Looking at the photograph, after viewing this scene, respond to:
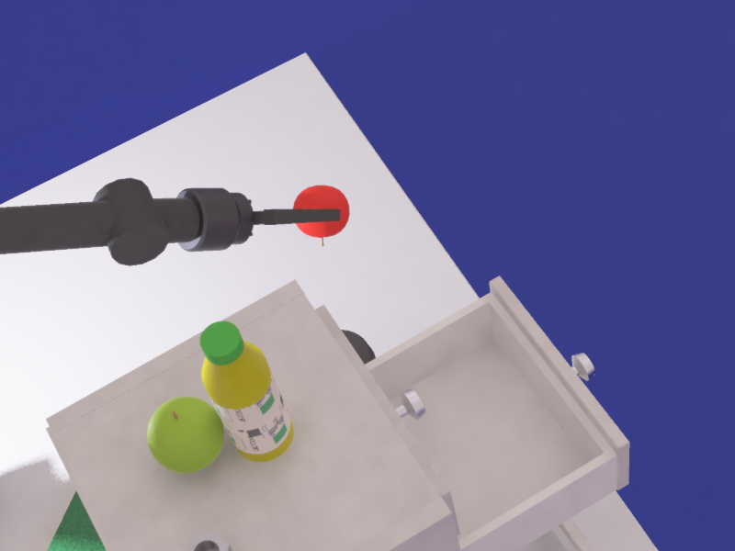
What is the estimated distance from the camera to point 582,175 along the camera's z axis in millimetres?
3114

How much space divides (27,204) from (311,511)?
1077 millimetres

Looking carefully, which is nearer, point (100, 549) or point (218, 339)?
point (218, 339)

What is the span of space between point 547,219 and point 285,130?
3.662 feet

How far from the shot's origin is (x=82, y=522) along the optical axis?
1736 millimetres

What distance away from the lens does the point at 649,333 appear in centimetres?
288.3

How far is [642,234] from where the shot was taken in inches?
118.55

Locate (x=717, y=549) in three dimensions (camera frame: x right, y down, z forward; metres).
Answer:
(0.637, 0.500, 2.624)

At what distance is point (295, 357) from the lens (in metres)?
1.206

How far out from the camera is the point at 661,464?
8.953ft

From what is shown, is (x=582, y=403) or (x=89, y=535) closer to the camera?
(x=582, y=403)

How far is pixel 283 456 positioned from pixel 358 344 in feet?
1.773

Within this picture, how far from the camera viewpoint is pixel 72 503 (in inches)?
68.97

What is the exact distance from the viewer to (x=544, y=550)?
1541 millimetres

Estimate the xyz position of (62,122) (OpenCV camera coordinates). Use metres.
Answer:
(-0.724, -0.362, 3.410)

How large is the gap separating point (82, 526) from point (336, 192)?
1.674 feet
